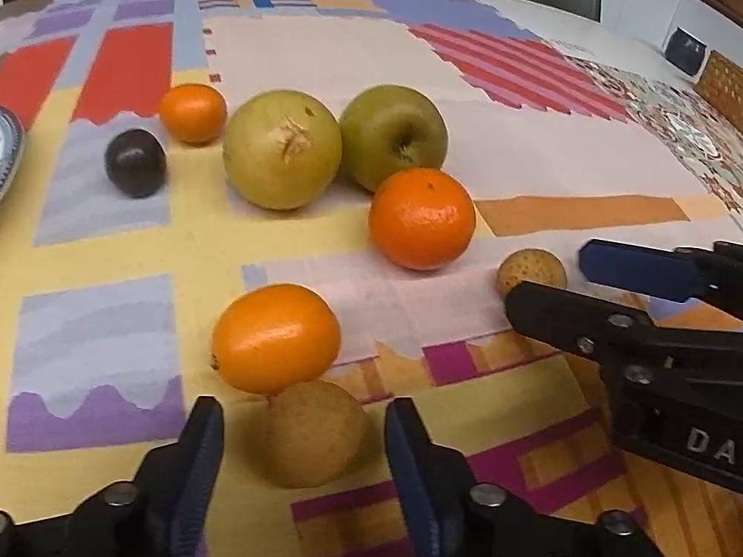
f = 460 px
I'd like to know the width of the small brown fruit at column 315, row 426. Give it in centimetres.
2.7
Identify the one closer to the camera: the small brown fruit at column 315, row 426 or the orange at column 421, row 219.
small brown fruit
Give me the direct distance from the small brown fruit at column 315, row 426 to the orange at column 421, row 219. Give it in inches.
3.3
